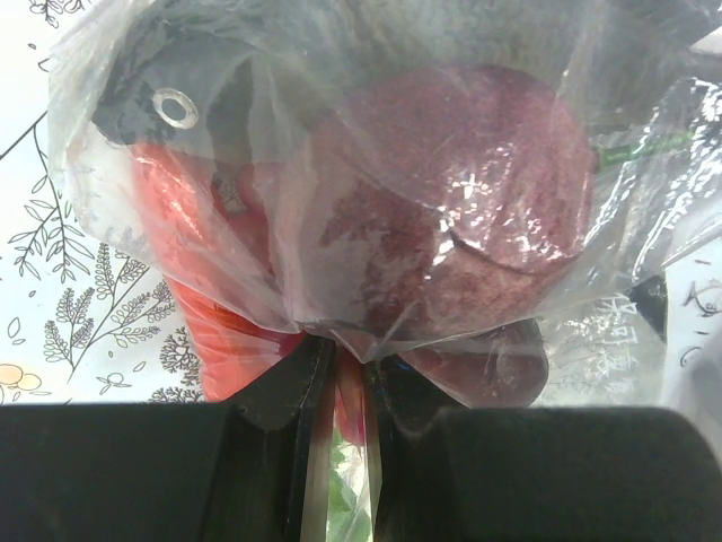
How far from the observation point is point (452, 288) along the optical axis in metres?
0.113

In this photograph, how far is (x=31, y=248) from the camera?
0.473 feet

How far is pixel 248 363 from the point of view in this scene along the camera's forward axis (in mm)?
153

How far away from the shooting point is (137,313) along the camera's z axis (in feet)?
0.538

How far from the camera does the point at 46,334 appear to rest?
0.160 m

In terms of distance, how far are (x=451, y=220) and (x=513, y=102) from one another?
0.037 metres

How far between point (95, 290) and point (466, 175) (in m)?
0.132

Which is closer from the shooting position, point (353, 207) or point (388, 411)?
point (388, 411)

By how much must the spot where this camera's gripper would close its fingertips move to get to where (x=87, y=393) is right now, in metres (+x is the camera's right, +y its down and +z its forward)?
(-0.105, 0.030, 0.027)

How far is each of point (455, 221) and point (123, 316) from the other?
12.7 cm

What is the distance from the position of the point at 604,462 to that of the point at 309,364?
0.075 meters

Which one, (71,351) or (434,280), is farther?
(71,351)

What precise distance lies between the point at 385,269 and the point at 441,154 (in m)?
0.033

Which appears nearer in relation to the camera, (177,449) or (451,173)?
(177,449)

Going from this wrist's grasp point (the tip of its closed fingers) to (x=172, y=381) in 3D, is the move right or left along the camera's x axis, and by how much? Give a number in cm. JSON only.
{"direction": "left", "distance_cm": 7.3}

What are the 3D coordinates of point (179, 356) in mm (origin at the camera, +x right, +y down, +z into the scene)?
(-69, 33, 177)

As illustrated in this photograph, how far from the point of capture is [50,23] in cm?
11.7

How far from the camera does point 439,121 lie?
0.113m

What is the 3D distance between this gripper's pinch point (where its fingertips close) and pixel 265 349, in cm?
2.9

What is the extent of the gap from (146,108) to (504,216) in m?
0.106

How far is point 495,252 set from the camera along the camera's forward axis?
11.0 cm

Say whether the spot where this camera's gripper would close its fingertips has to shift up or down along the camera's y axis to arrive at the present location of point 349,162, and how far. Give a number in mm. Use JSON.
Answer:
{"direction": "up", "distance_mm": 47}

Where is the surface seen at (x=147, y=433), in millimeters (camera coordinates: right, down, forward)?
(-15, 12, 32)

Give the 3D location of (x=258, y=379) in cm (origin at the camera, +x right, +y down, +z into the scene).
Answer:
(-1.9, 2.1, 9.1)

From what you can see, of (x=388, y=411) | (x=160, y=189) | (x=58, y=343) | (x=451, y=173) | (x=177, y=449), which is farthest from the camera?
(x=58, y=343)

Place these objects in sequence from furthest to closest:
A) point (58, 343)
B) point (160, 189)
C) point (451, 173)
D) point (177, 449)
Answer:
point (58, 343), point (160, 189), point (451, 173), point (177, 449)

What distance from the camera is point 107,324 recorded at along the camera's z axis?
6.44 inches
